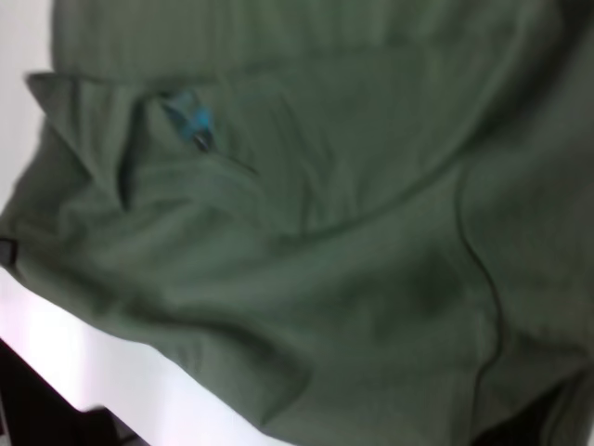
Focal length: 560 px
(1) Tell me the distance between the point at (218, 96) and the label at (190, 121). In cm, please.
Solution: 3.2
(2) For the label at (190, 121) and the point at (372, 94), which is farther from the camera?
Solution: label at (190, 121)
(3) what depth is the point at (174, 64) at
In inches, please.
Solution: 15.9
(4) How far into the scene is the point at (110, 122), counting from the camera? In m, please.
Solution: 0.445
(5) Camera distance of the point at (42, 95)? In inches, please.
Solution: 21.2
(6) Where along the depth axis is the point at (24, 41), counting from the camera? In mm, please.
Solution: 668
